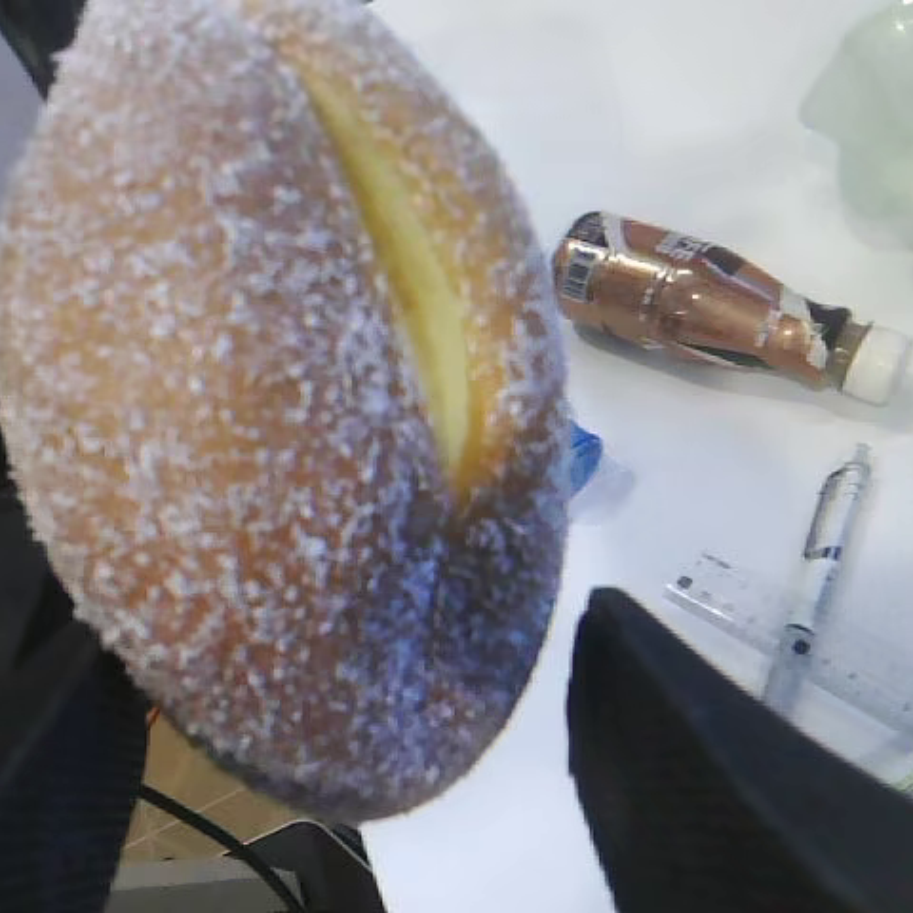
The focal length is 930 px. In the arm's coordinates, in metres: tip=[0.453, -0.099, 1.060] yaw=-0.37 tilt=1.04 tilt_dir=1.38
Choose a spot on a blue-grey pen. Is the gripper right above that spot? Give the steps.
Blue-grey pen: at (841, 495)
Spot straight below the gripper: (352, 616)
Gap right in the picture ≈ 0.140 m
Gap up in the picture ≈ 0.146 m
Picture right, in the arm's axes = (cos(yaw), sin(yaw)) = (cos(-0.37), sin(-0.37)) = (0.932, -0.362)
Picture up, in the arm's axes = (-sin(yaw), cos(yaw)) = (0.362, 0.932)
Move = gap right · picture right + gap up · picture up = 0.140 · (0.932, -0.362) + 0.146 · (0.362, 0.932) = (0.183, 0.085) m
Target = tip + move = (0.453, -0.099) + (0.183, 0.085) = (0.636, -0.014) m
Distance to move = √(0.183² + 0.085²) = 0.202 m
Lined up (within 0.02 m)? 0.202 ≥ 0.02, so no
